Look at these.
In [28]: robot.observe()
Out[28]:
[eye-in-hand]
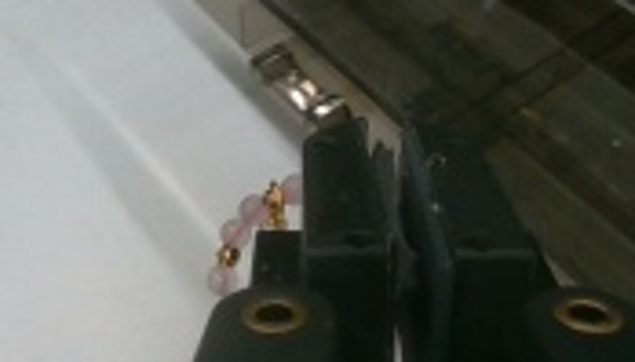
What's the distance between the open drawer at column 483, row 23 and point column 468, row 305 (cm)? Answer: 19.2 cm
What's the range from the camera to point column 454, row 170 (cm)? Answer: 9.5 cm
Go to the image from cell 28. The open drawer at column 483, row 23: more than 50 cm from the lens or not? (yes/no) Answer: No
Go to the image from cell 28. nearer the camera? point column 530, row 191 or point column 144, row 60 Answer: Point column 530, row 191
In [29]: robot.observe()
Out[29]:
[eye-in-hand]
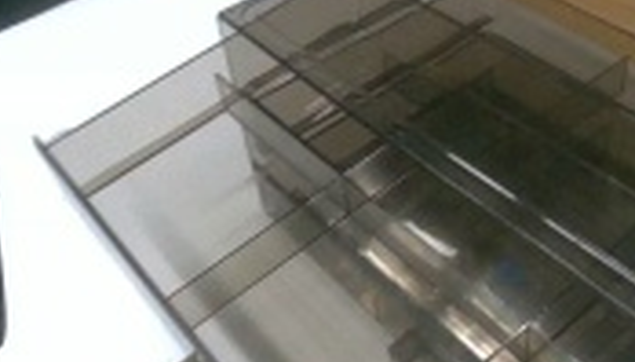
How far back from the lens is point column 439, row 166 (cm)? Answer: 20.7 cm
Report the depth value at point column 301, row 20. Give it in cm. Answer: 28.6 cm
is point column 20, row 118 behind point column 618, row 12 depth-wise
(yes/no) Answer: Yes
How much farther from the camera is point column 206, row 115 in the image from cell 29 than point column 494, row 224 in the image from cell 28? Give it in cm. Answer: 20.2 cm
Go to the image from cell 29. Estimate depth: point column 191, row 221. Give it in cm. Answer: 30.2 cm
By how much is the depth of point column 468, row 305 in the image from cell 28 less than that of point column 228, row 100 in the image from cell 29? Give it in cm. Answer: 20.6 cm
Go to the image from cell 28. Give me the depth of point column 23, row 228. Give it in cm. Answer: 28.3 cm
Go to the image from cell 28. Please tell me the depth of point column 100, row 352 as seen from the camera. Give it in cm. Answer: 25.6 cm
